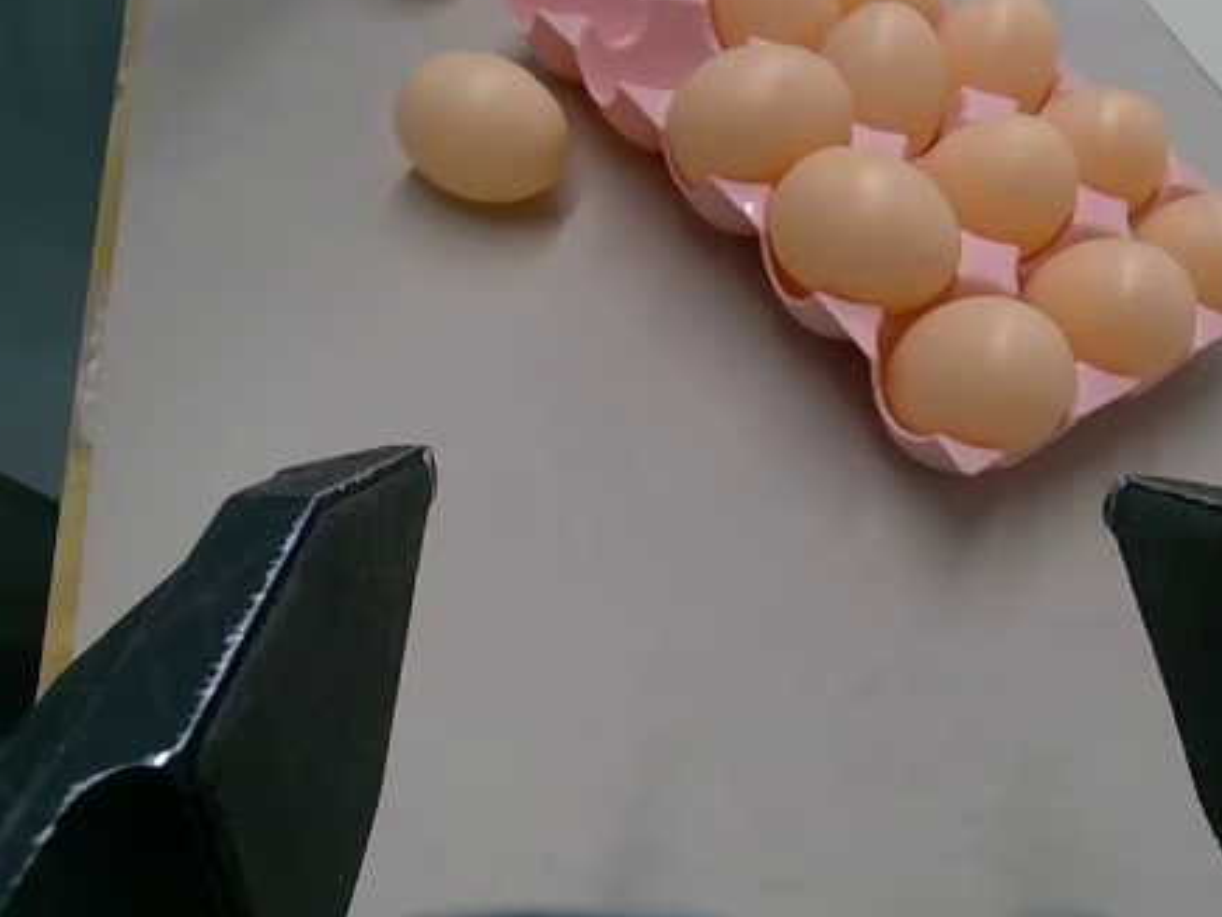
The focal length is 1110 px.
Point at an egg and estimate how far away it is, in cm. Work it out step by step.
Position in the image: (861, 228)
Opposite edges: (773, 202), (960, 250)
Size in the image = √((960 - 773)² + (250 - 202)²) = 193 px
True size ≈ 4.7 cm
Depth = focal length · true size / size in the image = 1110 · 4.7 / 193 = 27.0 cm
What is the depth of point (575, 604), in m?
0.234
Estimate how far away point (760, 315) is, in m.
0.301
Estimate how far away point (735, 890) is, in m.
0.199
